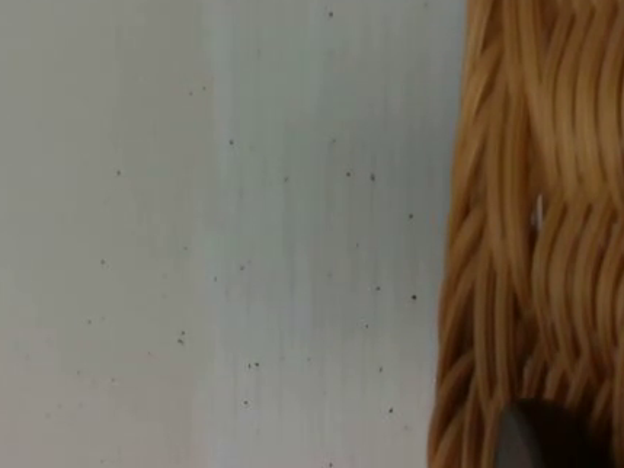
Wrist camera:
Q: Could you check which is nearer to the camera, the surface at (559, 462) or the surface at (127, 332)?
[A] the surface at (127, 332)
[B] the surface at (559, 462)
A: [B] the surface at (559, 462)
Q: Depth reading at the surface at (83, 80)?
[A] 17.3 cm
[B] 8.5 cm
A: [A] 17.3 cm
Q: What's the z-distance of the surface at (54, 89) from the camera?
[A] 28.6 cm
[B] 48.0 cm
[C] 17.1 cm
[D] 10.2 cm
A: [C] 17.1 cm
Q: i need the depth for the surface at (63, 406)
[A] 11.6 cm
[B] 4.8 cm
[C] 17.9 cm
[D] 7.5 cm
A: [C] 17.9 cm
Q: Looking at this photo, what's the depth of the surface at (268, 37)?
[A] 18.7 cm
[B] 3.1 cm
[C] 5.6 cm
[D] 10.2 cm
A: [A] 18.7 cm
